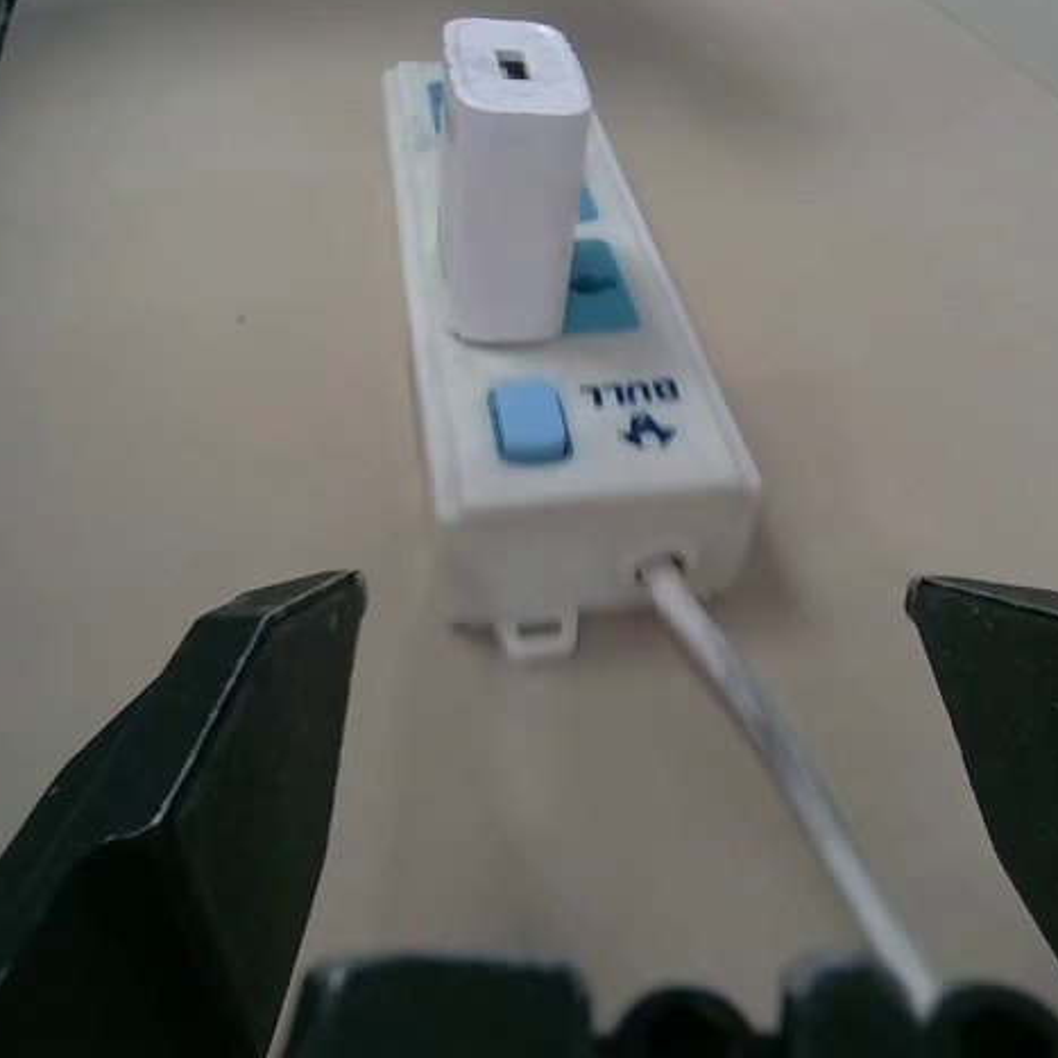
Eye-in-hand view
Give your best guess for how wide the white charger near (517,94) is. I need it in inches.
Approximately 1.0 inches

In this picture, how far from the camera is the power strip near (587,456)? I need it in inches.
Approximately 6.5 inches

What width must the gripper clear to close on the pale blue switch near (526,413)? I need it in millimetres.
Approximately 13 millimetres

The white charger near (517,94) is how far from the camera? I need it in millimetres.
Approximately 158 millimetres

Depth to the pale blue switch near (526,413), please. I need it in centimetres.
Approximately 16.6 centimetres

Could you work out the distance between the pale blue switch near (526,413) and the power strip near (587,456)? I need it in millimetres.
Approximately 14 millimetres

